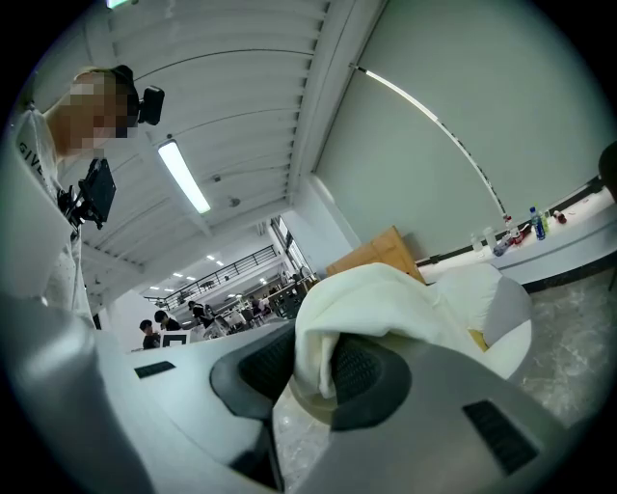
[INFO] the spot at pixel (x=367, y=138) distance to camera: 1.44 m
[INFO] the spot at pixel (x=263, y=218) z distance from camera: 3.43 m
[INFO] camera range gap the spot at pixel (x=332, y=222) over the spot at pixel (x=424, y=243): 1.13 m
[INFO] camera depth of the spot at pixel (x=236, y=215): 3.17 m
[INFO] the spot at pixel (x=376, y=153) depth: 1.46 m
